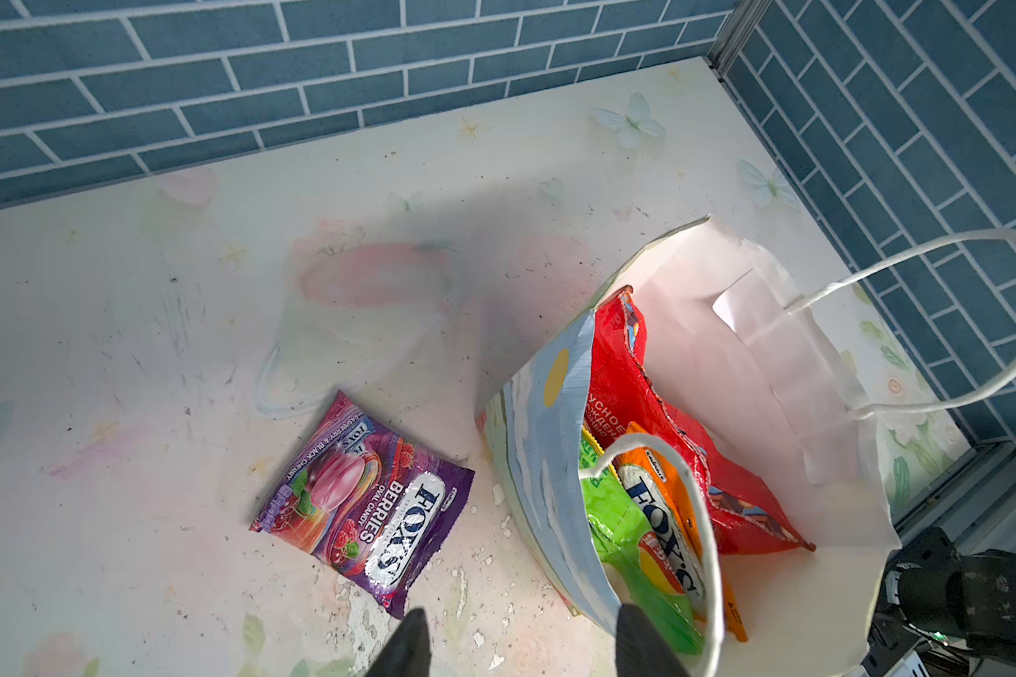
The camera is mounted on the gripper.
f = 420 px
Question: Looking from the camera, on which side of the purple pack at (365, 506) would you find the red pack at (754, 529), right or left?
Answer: Right

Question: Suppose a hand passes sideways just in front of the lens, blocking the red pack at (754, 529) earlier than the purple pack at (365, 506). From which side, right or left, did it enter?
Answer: Right

